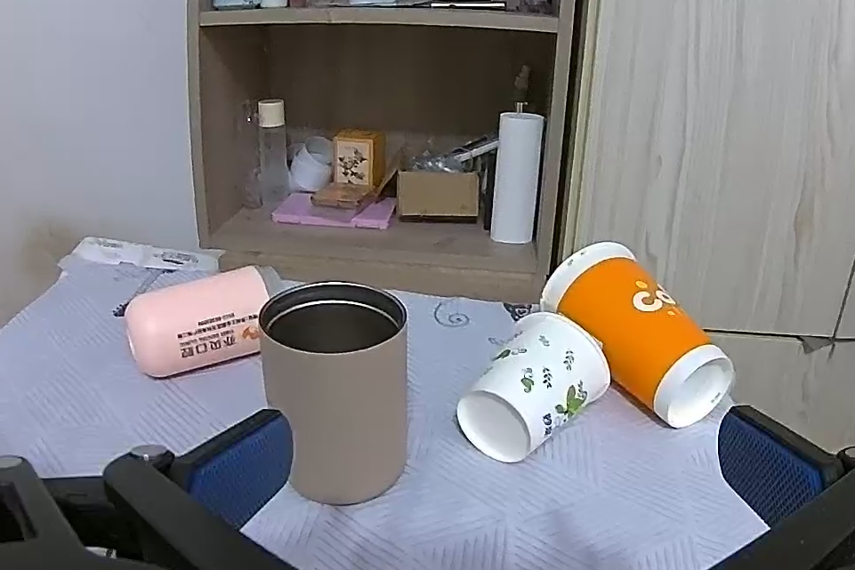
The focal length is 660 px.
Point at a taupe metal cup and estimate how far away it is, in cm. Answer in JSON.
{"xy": [350, 453], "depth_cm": 32.0}
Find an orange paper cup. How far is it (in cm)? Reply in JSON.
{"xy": [667, 364], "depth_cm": 41.2}
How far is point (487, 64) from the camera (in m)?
1.03
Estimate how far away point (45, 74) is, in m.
1.09
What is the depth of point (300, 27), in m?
0.99
